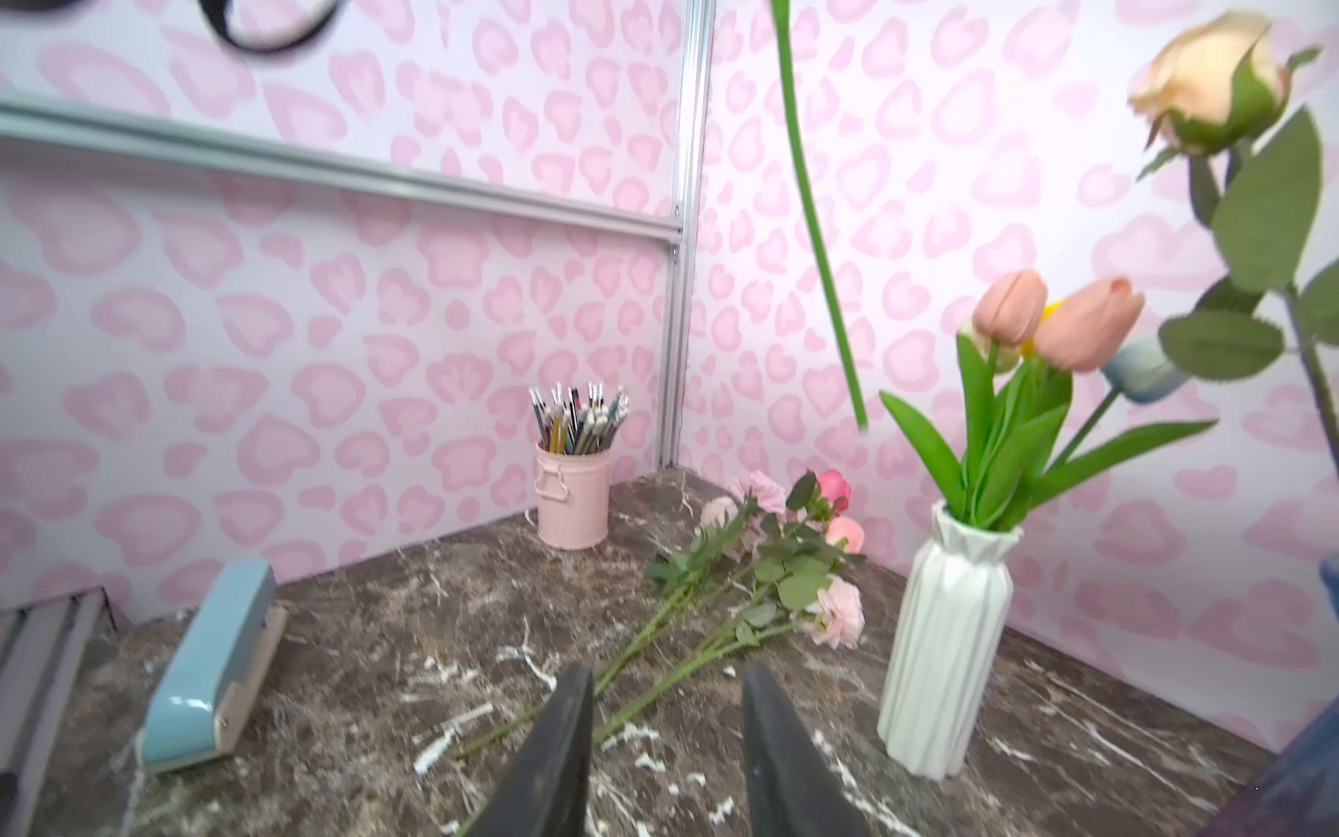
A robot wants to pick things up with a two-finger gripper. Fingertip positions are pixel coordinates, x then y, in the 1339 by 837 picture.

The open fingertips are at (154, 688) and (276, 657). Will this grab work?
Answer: Yes

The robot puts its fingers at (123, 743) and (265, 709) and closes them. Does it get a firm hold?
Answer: No

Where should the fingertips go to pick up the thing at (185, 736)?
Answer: [[149, 693], [292, 620]]

